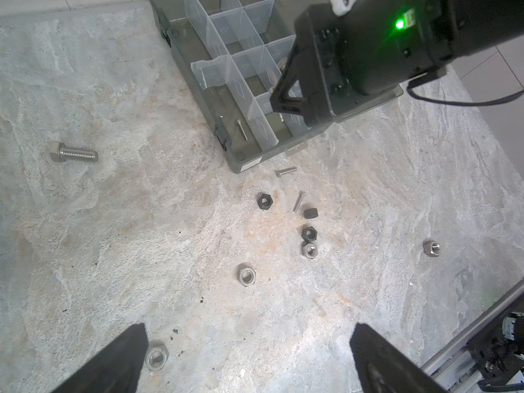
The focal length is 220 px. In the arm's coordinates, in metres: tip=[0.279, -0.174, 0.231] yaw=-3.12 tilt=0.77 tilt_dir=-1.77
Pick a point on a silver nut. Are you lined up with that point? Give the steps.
Silver nut: pixel (156, 357)
Going straight down, the gripper lands at: (215, 295)
Offset right in the image: about -0.070 m
Offset up in the image: about -0.064 m
Image right, in the arm's axes = (cos(yaw), sin(yaw)) = (cos(-3.12), sin(-3.12)) = (-1.000, -0.022)
Image up, in the arm's axes = (-sin(yaw), cos(yaw)) = (0.022, -1.000)
Move = offset right * image right + offset up * image up = -0.070 * (-1.000, -0.022) + (-0.064) * (0.022, -1.000) = (0.069, 0.066) m
Goal = tip + move = (0.279, -0.174) + (0.069, 0.066) = (0.348, -0.108) m
Length of the move = sqrt(0.069^2 + 0.066^2) = 0.095 m
Lined up (within 0.02 m)? 0.095 >= 0.02, so no
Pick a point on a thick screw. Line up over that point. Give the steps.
Thick screw: pixel (73, 155)
Going straight down, the gripper lands at: (215, 295)
Offset right in the image: about -0.191 m
Offset up in the image: about 0.168 m
Image right, in the arm's axes = (cos(yaw), sin(yaw)) = (cos(-3.12), sin(-3.12)) = (-1.000, -0.022)
Image up, in the arm's axes = (-sin(yaw), cos(yaw)) = (0.022, -1.000)
Move = offset right * image right + offset up * image up = -0.191 * (-1.000, -0.022) + 0.168 * (0.022, -1.000) = (0.195, -0.164) m
Goal = tip + move = (0.279, -0.174) + (0.195, -0.164) = (0.474, -0.338) m
Length of the move = sqrt(0.195^2 + (-0.164)^2) = 0.255 m
Lined up before the move (within 0.02 m)? 0.255 >= 0.02, so no
